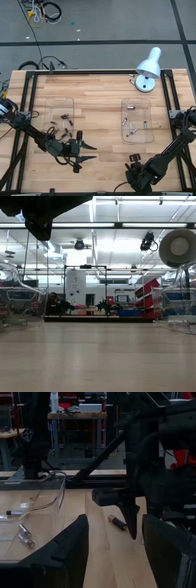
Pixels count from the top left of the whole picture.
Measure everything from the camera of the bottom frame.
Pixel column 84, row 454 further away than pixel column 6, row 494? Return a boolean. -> True
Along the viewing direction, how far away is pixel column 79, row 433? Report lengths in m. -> About 3.53 meters
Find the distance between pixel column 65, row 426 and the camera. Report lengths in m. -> About 3.40 meters
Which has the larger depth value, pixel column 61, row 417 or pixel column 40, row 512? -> Pixel column 61, row 417
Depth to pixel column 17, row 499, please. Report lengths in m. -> About 0.52 meters
